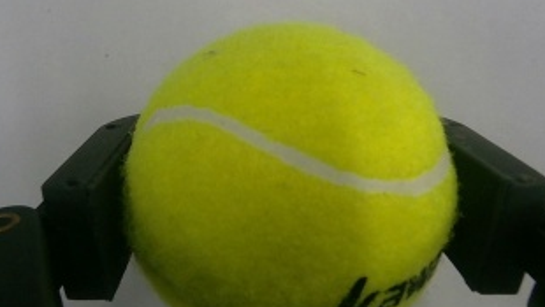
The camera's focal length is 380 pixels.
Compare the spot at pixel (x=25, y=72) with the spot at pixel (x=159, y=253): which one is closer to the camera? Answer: In the depth comparison of the spot at pixel (x=25, y=72) and the spot at pixel (x=159, y=253), the closer one is the spot at pixel (x=159, y=253).
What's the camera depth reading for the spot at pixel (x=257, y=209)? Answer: The distance from the camera to the spot at pixel (x=257, y=209) is 63 millimetres.
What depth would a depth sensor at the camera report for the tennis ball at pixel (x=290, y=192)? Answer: The z-distance from the camera to the tennis ball at pixel (x=290, y=192) is 63 millimetres.
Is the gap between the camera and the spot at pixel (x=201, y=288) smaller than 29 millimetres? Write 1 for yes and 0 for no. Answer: 0
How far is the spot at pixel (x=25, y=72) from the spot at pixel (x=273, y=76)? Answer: The real-world distance between the spot at pixel (x=25, y=72) and the spot at pixel (x=273, y=76) is approximately 109 millimetres.
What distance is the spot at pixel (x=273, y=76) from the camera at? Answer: In this image, the depth of the spot at pixel (x=273, y=76) is roughly 68 millimetres.
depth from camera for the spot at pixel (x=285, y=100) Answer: The spot at pixel (x=285, y=100) lies at roughly 66 millimetres from the camera.
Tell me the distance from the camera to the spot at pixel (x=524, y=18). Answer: From where the picture was taken, the spot at pixel (x=524, y=18) is about 132 millimetres away.
